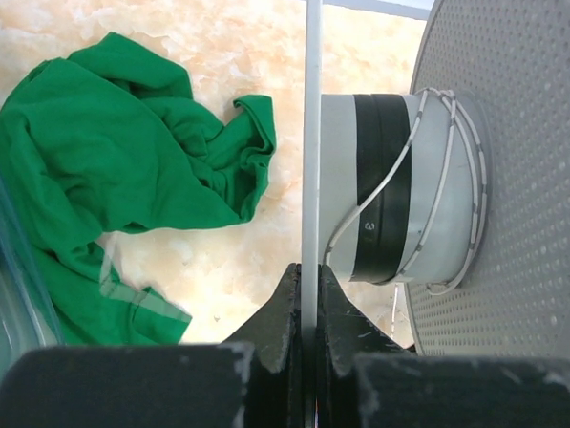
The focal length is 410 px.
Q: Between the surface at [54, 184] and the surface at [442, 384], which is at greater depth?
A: The surface at [54, 184].
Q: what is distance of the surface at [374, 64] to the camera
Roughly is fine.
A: 0.57 m.
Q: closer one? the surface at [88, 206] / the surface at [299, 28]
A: The surface at [88, 206].
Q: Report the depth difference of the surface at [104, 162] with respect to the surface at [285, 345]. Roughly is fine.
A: 0.26 m.
